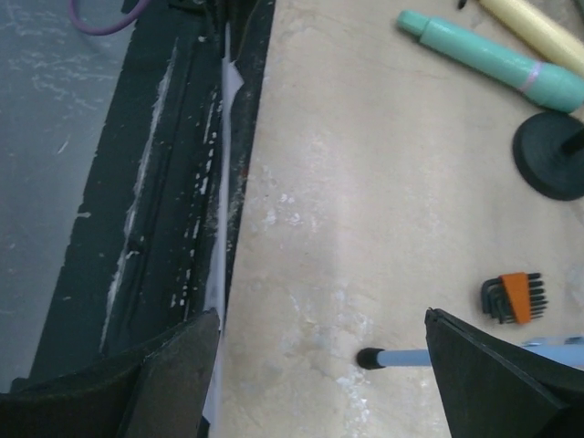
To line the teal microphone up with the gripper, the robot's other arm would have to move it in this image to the left.
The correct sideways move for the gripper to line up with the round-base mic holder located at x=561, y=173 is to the right.
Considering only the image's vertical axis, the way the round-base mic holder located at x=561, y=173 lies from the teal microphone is down.
